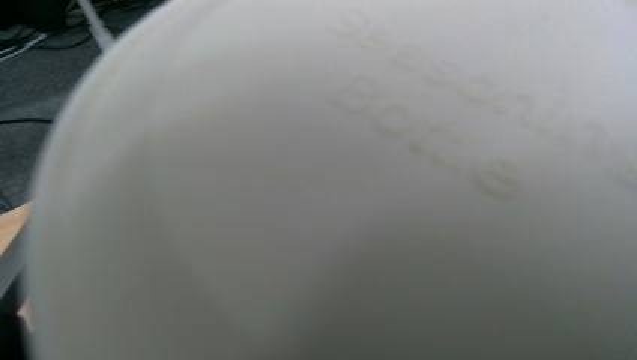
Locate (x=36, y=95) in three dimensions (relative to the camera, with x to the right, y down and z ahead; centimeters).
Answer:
(-155.0, -46.9, 177.9)

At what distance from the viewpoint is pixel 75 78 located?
1867mm

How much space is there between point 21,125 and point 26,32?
0.904 meters

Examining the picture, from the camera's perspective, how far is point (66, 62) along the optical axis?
1.954m

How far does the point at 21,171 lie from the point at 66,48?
98.9cm

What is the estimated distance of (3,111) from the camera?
1694mm

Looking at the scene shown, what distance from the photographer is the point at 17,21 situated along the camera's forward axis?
203.9 centimetres

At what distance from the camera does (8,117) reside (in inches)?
65.82

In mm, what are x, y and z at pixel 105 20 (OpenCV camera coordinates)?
(-1458, -1099, 2216)

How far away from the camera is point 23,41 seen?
2.050 metres

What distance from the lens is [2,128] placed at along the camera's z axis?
161.8cm

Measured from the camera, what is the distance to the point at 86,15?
6.973ft
